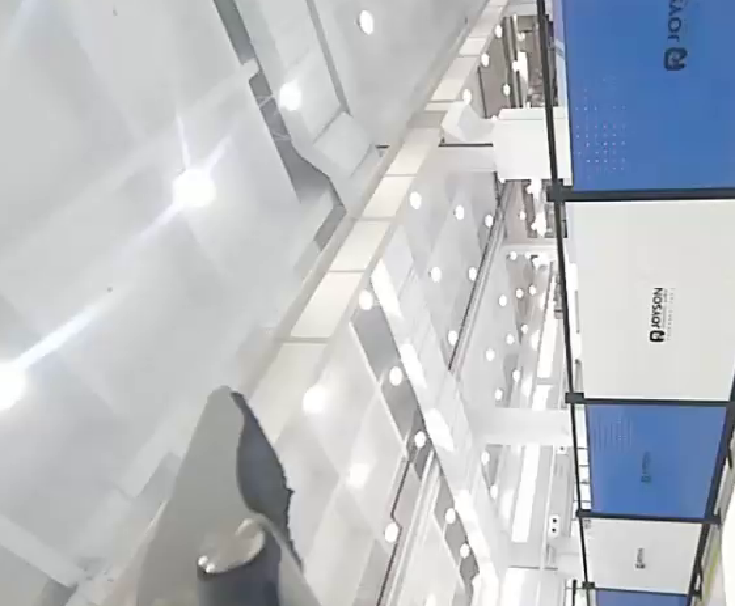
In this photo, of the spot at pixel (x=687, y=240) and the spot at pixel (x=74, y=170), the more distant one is the spot at pixel (x=74, y=170).
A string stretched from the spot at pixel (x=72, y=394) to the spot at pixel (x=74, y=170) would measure 3.9 ft.
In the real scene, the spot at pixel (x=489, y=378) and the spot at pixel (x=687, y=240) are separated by 12.3 ft, point to point.
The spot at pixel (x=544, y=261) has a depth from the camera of 19.8 ft.
